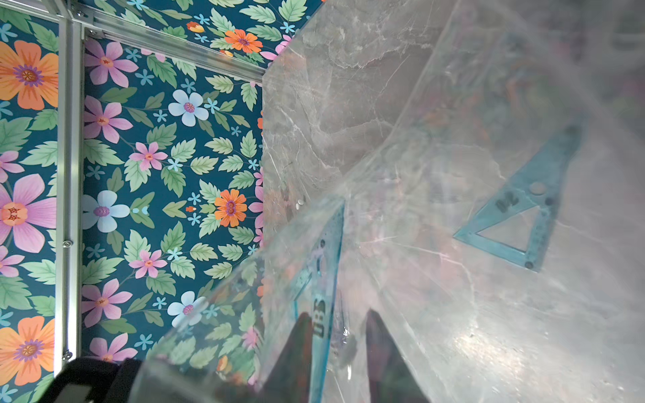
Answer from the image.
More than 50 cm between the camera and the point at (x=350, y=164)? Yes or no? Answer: No
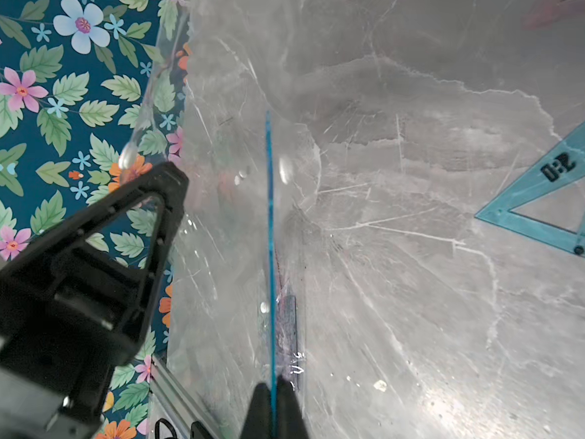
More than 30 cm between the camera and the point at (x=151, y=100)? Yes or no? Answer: Yes
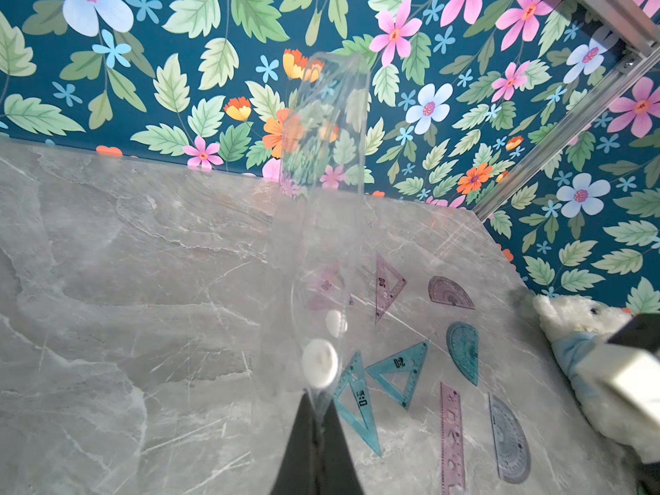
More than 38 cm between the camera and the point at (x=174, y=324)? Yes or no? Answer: No
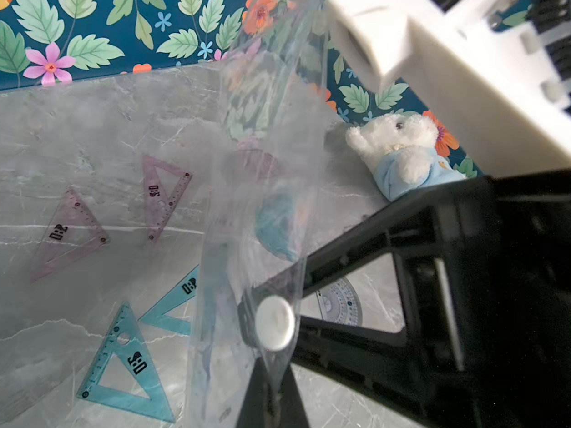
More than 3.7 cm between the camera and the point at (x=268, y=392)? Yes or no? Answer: Yes
